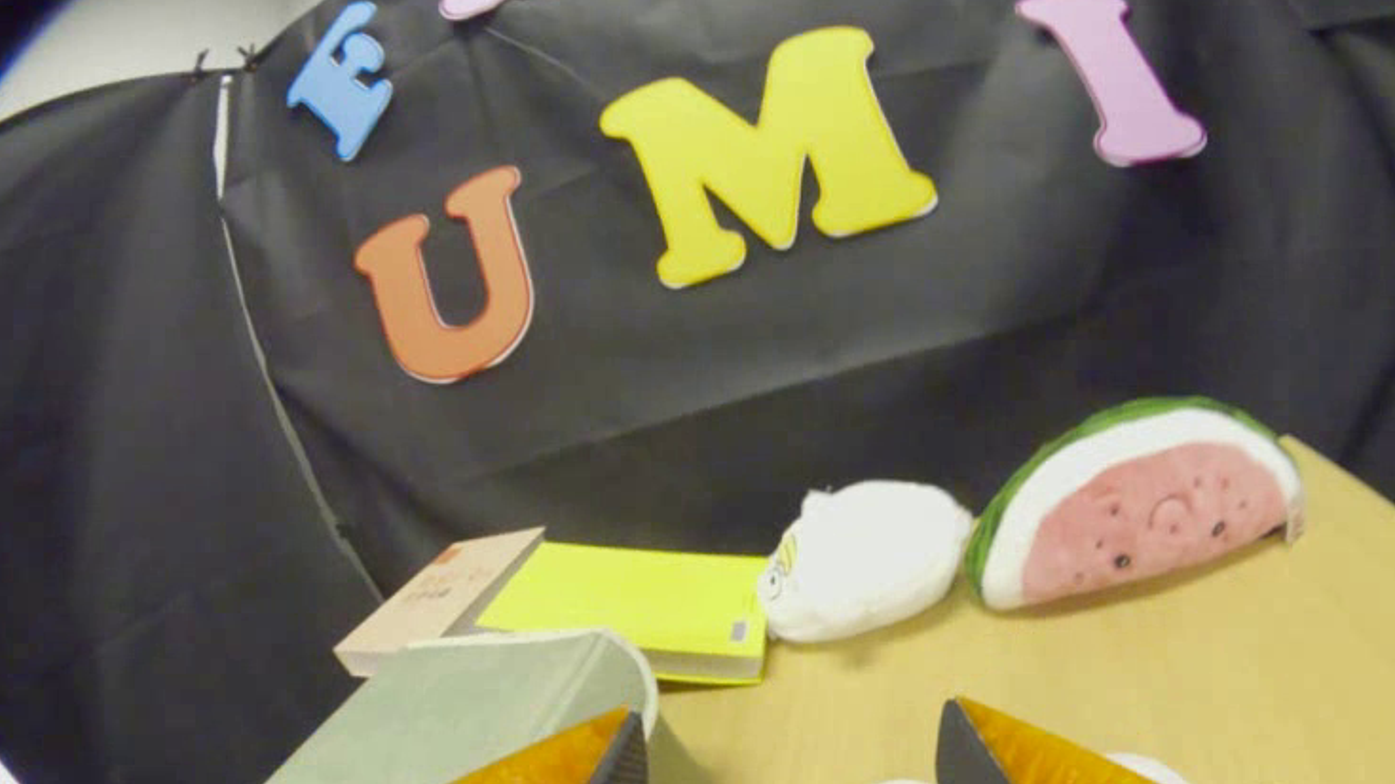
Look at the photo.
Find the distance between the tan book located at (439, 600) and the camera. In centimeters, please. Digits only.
51.8
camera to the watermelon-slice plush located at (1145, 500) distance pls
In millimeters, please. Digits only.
409
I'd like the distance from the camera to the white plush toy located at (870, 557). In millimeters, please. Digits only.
469
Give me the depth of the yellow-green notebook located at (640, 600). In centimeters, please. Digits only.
51.9
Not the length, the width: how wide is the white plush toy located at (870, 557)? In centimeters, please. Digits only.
17.4
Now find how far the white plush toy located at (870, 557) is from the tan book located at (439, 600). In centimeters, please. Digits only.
41.7
